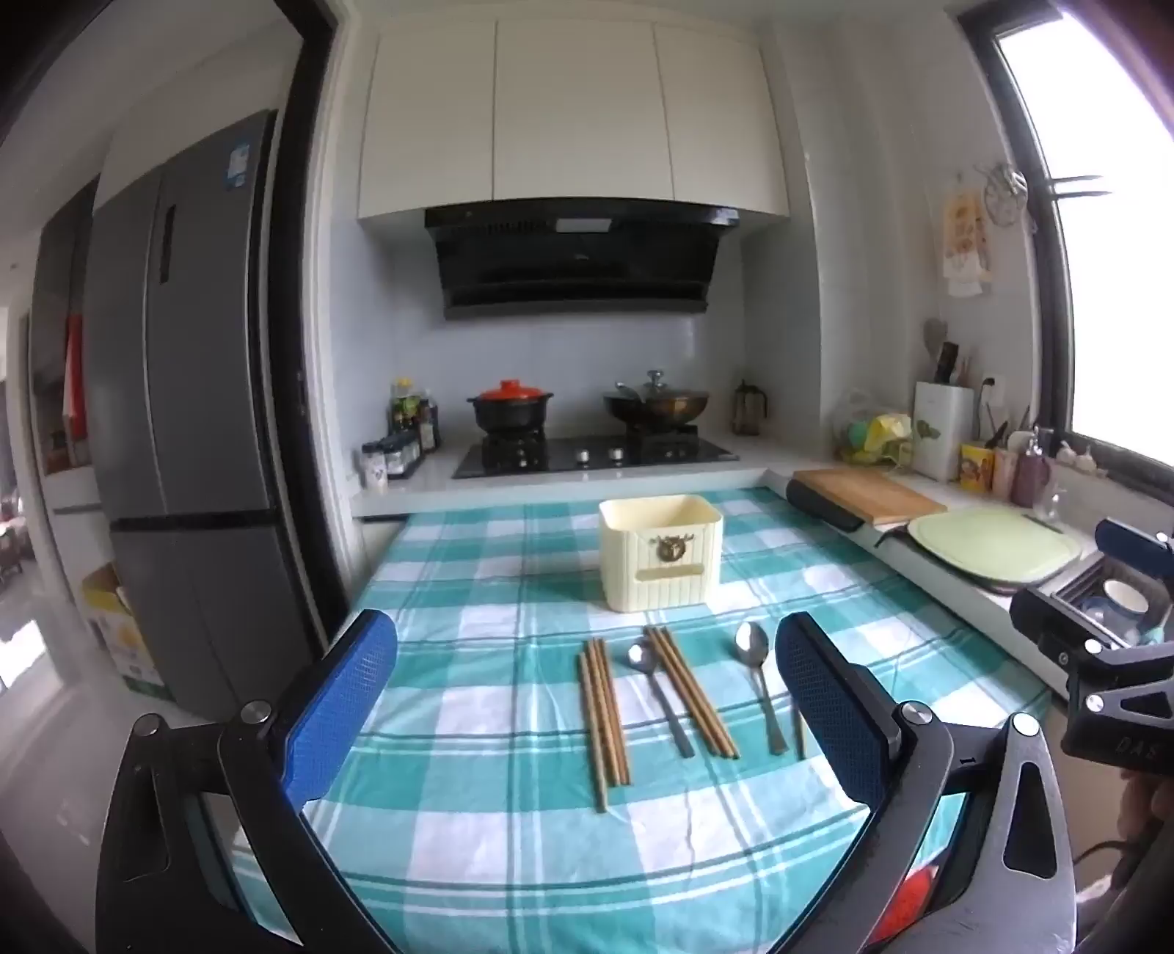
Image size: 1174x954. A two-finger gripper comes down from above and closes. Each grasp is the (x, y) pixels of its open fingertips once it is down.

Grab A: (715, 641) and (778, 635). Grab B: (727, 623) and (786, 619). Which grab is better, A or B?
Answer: A

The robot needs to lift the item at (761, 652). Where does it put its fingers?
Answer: [[726, 647], [774, 645]]

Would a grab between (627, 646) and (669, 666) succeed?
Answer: Yes

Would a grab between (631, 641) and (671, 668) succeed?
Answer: Yes

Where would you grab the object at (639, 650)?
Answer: [[621, 658], [666, 659]]

